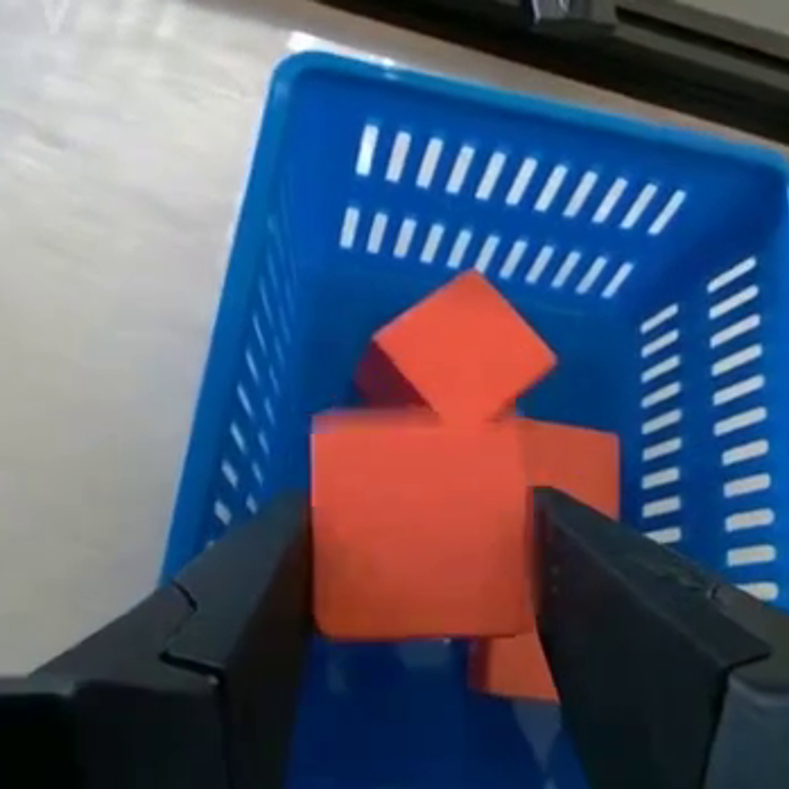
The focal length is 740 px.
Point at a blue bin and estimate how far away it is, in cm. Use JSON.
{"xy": [428, 177], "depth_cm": 16.8}
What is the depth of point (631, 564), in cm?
8.0
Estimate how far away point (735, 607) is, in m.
0.071
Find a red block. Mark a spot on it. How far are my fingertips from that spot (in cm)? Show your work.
Where the fingertips would meet: pixel (437, 527), depth ≈ 10.9 cm
Red block: pixel (419, 478), depth ≈ 9.6 cm
Forward = object depth − fingertip depth = 9.6 − 10.9 = -1.3 cm
Right of the fingertips ≈ -0.4 cm
Down from the fingertips ≈ -0.8 cm
Distance = √(forward² + right² + down²) = √((-1.3)² + (-0.4)² + (-0.8)²) = 1.6 cm
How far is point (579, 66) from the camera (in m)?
0.226
